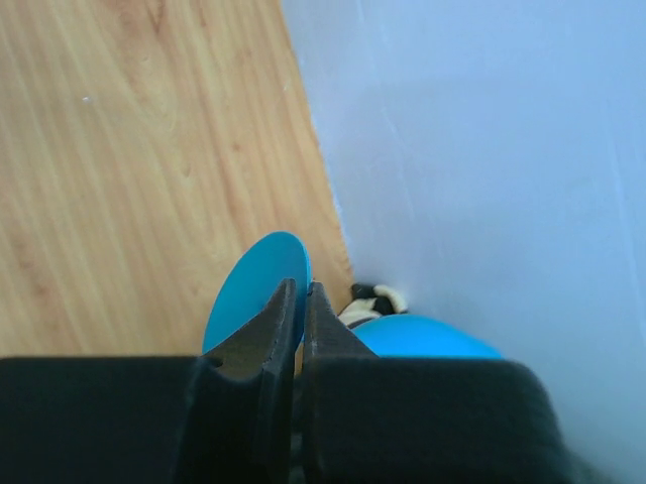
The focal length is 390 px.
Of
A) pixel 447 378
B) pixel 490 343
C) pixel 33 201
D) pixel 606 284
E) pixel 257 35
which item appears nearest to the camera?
pixel 447 378

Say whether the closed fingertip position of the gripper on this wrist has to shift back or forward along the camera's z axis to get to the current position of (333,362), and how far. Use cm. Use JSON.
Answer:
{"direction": "back", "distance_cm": 11.6}

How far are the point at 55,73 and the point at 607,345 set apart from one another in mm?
408

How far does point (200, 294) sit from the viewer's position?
297 mm

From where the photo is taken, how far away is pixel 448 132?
0.31 metres

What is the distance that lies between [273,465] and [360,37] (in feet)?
1.13

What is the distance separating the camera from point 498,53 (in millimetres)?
267

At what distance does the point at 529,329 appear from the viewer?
304 mm

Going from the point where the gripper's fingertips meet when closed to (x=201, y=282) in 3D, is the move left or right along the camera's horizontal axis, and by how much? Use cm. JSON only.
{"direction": "left", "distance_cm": 8.4}

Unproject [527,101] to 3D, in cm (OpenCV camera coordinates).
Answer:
(14.0, -9.3, 26.3)

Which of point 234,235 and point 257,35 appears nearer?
point 234,235

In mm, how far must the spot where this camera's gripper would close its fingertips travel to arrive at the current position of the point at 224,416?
106

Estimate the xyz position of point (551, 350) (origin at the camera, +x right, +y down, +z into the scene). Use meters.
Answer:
(0.177, 0.085, 0.297)

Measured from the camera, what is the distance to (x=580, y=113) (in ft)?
0.80

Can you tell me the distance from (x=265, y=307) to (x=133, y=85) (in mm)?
240

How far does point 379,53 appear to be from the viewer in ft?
1.08

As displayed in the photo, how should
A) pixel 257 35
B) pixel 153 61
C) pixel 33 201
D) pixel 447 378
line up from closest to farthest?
1. pixel 447 378
2. pixel 33 201
3. pixel 153 61
4. pixel 257 35

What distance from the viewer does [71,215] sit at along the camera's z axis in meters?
0.24

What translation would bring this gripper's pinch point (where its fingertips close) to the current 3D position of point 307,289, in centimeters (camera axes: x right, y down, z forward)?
(0.2, -0.2, -1.5)

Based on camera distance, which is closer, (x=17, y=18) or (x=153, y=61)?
(x=17, y=18)

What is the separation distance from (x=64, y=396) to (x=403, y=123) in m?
0.33

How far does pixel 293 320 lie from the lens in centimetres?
10.7

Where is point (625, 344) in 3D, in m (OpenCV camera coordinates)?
(0.206, 0.071, 0.262)

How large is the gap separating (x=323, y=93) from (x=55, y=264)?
0.27 meters

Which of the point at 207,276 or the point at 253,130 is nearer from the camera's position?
the point at 207,276

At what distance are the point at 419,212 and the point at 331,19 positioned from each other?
190 mm

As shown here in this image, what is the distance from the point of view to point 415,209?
34.4cm
